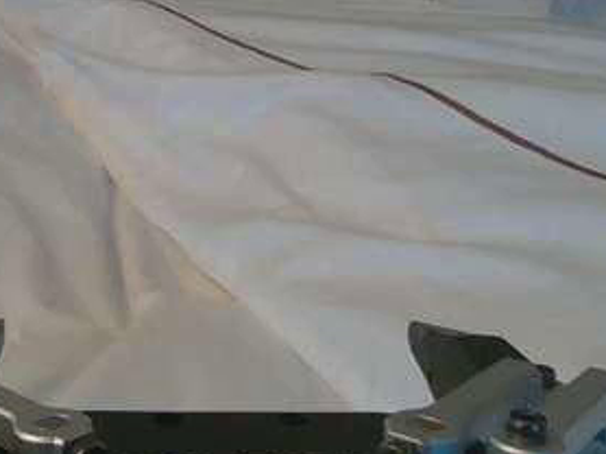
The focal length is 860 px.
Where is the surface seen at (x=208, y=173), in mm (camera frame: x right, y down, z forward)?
(-64, -36, 573)

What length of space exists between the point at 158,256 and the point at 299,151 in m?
0.11

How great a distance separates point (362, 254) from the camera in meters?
0.43

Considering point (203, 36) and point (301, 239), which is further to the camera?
point (203, 36)

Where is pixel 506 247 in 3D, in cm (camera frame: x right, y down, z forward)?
(9.0, 0.8, 40.7)

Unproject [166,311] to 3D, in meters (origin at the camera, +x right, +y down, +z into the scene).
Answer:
(-0.072, 0.044, 0.454)

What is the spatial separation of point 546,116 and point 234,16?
1.124 feet

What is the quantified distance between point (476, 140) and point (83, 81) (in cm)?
43.6

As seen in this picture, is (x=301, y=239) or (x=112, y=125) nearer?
(x=301, y=239)

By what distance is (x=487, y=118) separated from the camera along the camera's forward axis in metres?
0.49

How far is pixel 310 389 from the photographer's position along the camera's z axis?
0.40m

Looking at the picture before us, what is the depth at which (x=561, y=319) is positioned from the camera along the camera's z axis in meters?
0.36

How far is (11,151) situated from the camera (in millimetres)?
649

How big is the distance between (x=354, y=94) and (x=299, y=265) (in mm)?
137

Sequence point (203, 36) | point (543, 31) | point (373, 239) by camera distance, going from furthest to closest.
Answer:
point (203, 36), point (543, 31), point (373, 239)

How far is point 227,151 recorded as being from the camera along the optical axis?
0.57m

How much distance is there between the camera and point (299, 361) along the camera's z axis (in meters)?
0.42

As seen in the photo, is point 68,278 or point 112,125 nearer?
point 68,278

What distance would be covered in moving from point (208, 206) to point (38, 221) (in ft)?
0.37

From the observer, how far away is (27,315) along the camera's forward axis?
44.4cm

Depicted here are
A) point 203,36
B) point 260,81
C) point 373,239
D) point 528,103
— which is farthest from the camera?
point 203,36

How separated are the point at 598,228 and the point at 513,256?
39 mm

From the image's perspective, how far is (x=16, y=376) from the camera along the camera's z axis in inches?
15.33
